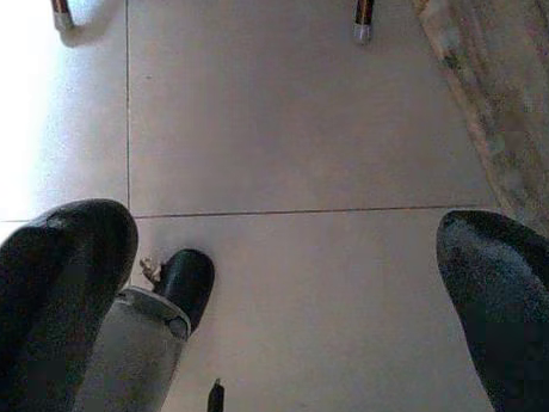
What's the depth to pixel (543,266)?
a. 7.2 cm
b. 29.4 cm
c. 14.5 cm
a
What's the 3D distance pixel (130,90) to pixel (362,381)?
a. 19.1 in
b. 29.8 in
a
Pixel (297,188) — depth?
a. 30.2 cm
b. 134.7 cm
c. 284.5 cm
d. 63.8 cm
d
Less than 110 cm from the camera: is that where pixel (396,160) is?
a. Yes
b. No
a
